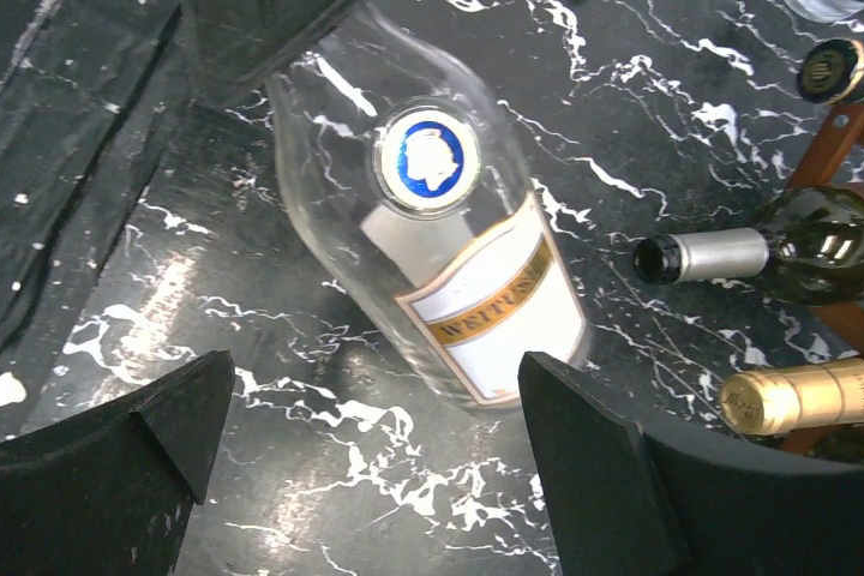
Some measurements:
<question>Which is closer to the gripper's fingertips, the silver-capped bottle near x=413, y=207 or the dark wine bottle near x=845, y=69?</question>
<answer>The silver-capped bottle</answer>
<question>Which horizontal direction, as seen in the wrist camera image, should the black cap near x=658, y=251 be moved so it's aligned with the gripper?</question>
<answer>Left</answer>
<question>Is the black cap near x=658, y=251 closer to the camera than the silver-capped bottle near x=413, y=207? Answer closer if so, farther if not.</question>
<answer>Farther</answer>
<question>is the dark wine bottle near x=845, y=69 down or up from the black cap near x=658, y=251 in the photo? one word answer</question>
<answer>Up</answer>
